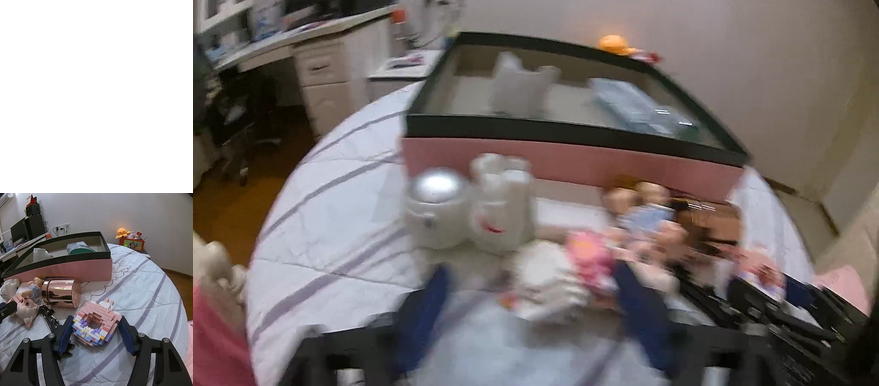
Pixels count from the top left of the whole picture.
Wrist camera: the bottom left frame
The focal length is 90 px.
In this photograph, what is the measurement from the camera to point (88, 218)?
1.019 meters

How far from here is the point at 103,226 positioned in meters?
1.097

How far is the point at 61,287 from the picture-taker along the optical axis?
11.7 centimetres

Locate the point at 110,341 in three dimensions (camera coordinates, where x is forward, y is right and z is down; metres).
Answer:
(0.097, 0.017, 0.062)

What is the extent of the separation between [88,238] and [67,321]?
0.326m

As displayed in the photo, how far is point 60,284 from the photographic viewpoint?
119 millimetres

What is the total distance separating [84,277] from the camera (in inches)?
6.74

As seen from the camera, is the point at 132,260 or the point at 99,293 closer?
the point at 99,293

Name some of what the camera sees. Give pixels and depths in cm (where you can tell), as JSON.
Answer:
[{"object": "pink box", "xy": [67, 270], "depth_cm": 15.8}, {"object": "monitor", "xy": [18, 231]}, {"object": "pig-headed doll", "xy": [26, 307], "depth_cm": 10.8}, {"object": "white cup", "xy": [39, 254], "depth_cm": 22.1}, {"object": "rose-gold can", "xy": [58, 294], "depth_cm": 11.7}, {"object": "black model tower", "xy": [50, 317], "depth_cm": 11.8}]

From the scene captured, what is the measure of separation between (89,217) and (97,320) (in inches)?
54.97

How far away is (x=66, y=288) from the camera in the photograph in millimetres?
116

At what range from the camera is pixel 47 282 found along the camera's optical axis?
0.403ft

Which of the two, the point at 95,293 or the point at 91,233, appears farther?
the point at 91,233

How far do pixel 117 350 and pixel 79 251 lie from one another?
177 mm

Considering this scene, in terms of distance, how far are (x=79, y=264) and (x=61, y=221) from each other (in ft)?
4.694

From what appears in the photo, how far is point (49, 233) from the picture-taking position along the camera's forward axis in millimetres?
1114

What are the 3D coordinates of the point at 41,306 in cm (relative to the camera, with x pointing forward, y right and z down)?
(12.9, -9.1, 2.7)

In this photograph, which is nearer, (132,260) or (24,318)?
(24,318)
